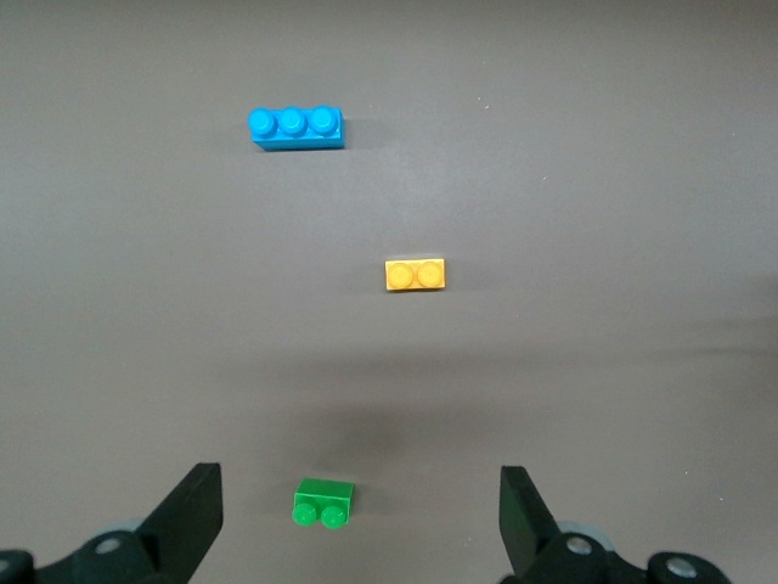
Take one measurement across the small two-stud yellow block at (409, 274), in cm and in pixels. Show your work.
Real size ≈ 6.2 cm
Edge pixels: (385, 275), (444, 273)
Apparent size = sqrt((444 - 385)^2 + (275 - 273)^2) = 59 px
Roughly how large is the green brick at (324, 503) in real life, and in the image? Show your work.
Real size ≈ 6.4 cm
Edge pixels: (294, 500), (350, 507)
Apparent size = sqrt((350 - 294)^2 + (507 - 500)^2) = 56 px
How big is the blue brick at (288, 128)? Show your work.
Real size ≈ 9.4 cm
Edge pixels: (251, 130), (342, 126)
Apparent size = sqrt((342 - 251)^2 + (130 - 126)^2) = 91 px
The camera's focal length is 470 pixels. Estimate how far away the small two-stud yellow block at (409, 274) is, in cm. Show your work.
Distance = focal length * real size / apparent size = 470 * 6.2 / 59 = 49.4 cm
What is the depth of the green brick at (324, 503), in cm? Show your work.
Distance = focal length * real size / apparent size = 470 * 6.4 / 56 = 53.7 cm
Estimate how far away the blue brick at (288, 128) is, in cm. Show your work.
Distance = focal length * real size / apparent size = 470 * 9.4 / 91 = 48.5 cm
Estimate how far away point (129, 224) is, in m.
0.541
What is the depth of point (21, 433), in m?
0.568
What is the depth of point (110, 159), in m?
0.535
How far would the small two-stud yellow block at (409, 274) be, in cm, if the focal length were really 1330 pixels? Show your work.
Distance = focal length * real size / apparent size = 1330 * 6.2 / 59 = 139.8 cm
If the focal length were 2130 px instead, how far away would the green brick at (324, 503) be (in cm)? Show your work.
Distance = focal length * real size / apparent size = 2130 * 6.4 / 56 = 243.4 cm
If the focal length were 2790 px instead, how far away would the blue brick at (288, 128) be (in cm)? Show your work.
Distance = focal length * real size / apparent size = 2790 * 9.4 / 91 = 288.2 cm
